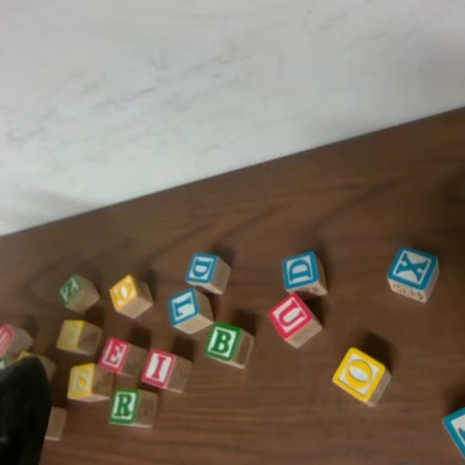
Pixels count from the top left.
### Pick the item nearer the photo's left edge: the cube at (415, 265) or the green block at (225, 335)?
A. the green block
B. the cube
A

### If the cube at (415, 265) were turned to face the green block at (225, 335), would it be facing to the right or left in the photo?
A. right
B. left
B

